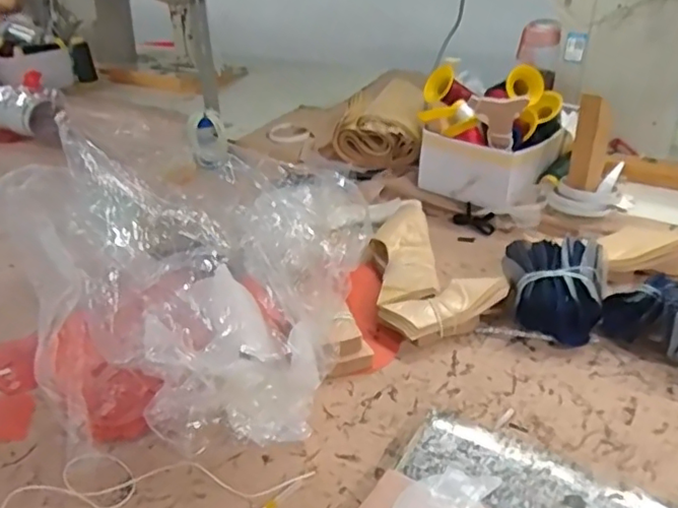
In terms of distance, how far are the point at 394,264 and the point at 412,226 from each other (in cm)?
10.4

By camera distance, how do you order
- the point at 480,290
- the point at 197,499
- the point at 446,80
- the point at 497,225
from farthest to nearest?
the point at 446,80
the point at 497,225
the point at 480,290
the point at 197,499

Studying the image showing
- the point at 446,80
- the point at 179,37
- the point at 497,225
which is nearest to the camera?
the point at 497,225

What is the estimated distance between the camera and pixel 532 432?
56.5cm

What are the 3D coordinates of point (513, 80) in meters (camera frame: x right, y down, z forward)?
(0.271, -0.269, 0.936)

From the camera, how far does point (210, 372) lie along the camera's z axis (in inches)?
20.34

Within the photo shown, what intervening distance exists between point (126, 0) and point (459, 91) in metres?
1.040

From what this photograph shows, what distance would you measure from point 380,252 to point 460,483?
360mm

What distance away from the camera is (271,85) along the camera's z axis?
170.8 centimetres

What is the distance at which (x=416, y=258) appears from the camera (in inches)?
30.20

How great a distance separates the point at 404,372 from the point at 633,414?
0.736 feet

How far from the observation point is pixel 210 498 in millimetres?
520

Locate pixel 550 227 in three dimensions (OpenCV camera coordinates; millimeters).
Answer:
(295, -38, 839)

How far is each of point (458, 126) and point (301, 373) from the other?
47.8cm

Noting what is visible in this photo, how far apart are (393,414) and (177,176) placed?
61.7 cm

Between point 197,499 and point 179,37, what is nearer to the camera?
point 197,499

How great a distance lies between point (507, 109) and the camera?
0.819 meters

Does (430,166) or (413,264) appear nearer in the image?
(413,264)

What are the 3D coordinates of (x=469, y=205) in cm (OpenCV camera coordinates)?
(19.2, -7.1, 88.6)

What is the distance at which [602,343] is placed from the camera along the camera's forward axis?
656mm

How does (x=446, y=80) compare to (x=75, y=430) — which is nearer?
(x=75, y=430)

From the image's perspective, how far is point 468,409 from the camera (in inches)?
23.34

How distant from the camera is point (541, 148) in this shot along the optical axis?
85.7cm
